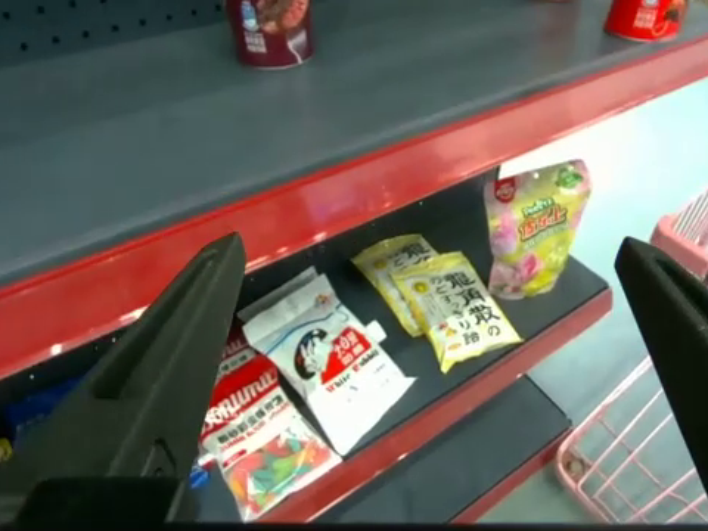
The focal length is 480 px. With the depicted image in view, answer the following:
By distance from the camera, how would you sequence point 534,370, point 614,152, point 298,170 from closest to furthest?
1. point 298,170
2. point 534,370
3. point 614,152

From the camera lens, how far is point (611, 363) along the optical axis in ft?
3.562

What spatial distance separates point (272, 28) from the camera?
38.6cm

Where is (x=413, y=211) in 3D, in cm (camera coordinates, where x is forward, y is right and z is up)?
(80.8, 10.3, 8.9)

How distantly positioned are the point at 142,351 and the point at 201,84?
0.344 metres

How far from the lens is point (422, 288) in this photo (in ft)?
2.323

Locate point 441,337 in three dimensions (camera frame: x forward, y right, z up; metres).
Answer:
(0.650, 0.122, -0.100)

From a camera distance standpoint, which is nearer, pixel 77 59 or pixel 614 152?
pixel 77 59

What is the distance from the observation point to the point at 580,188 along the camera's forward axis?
65.0 cm

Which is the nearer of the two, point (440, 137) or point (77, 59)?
point (440, 137)

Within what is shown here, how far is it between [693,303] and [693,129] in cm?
249.9

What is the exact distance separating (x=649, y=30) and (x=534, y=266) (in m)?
0.349

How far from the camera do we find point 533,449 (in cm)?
88.9

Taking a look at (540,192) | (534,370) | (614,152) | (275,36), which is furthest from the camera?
(614,152)

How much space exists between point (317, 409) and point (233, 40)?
407 mm

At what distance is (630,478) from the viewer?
0.949 m

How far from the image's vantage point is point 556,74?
357 millimetres

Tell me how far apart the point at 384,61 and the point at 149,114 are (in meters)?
0.185

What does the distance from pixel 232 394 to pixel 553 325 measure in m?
0.449

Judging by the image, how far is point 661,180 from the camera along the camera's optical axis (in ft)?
5.779

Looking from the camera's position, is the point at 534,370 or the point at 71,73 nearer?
the point at 71,73

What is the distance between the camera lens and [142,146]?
1.062ft

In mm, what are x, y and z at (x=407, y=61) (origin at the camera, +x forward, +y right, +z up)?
(393, 45, 167)
